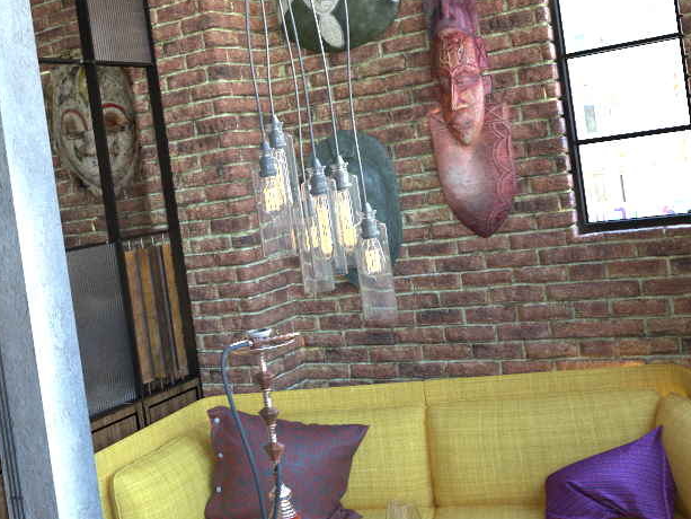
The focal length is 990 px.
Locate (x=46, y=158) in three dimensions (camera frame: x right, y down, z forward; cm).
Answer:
(-91, -31, 293)

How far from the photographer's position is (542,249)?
3732 mm

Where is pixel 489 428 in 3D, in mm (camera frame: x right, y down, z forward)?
(477, 568, 3540)

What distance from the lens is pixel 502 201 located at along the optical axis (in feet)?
12.2

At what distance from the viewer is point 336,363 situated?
163 inches

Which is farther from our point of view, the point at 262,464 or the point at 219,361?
the point at 219,361

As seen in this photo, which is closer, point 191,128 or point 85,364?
point 85,364

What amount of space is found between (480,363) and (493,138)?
2.77ft

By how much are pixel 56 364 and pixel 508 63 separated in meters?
1.92

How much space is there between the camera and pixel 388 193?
12.7ft

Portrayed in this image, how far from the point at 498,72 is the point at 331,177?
4.94 ft

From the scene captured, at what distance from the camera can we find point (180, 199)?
3912 millimetres

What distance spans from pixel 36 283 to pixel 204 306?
1.15 meters

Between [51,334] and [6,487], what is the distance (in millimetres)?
502

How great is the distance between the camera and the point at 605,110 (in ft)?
12.1

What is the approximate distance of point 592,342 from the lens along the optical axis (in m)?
3.70

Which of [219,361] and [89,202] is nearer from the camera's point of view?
[219,361]

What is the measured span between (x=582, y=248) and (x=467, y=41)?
831 millimetres

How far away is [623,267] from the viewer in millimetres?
3626

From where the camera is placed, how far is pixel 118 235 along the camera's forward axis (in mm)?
3573

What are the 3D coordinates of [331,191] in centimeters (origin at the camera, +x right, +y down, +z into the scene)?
(-3, -15, 226)

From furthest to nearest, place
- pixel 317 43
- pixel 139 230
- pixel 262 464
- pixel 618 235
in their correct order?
pixel 139 230 > pixel 317 43 > pixel 618 235 > pixel 262 464

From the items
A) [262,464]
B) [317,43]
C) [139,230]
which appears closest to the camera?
[262,464]
